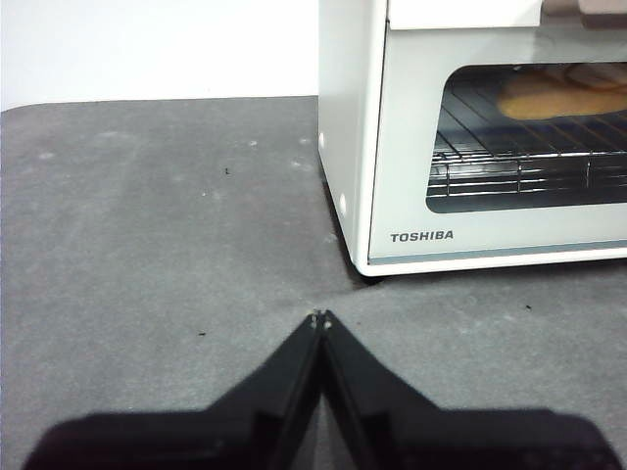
From the camera's viewpoint, the closer of pixel (488,294) and pixel (208,393) is pixel (208,393).
In camera coordinates, pixel (17,358) has a depth of 10.4 inches.
Relative to the camera, pixel (392,239) sits at a depth of 10.9 inches.
For pixel (272,37) versus pixel (412,265), the deeper object is pixel (272,37).
